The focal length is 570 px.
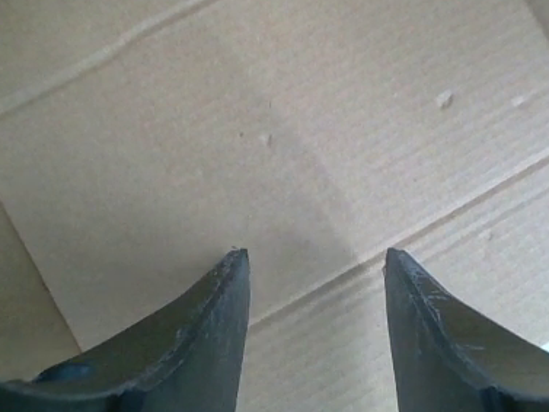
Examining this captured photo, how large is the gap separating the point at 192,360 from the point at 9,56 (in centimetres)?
12.3

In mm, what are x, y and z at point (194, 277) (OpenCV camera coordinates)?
(-23, 21, 166)

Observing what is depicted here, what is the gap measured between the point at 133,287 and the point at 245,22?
0.276 feet

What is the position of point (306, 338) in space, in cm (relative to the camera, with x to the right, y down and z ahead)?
(0.9, 3.9, 16.6)

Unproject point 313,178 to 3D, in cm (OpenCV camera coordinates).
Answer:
(1.2, -0.8, 16.7)

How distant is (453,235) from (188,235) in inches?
3.07

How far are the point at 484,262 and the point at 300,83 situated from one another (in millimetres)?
77

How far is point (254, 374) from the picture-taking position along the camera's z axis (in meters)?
0.166

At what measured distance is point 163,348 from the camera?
0.088m

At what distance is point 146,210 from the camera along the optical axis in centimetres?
16.7

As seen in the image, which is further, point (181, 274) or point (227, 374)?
point (181, 274)

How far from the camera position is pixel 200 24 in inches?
6.65

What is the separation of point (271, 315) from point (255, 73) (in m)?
0.071

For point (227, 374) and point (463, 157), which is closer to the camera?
point (227, 374)

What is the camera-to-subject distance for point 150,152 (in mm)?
167

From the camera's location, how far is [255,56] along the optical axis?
6.63 inches

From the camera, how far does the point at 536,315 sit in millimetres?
167

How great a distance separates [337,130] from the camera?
0.548 feet

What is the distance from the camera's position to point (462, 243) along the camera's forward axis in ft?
0.544

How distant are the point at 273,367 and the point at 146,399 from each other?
4.08 inches

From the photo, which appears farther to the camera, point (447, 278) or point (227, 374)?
point (447, 278)
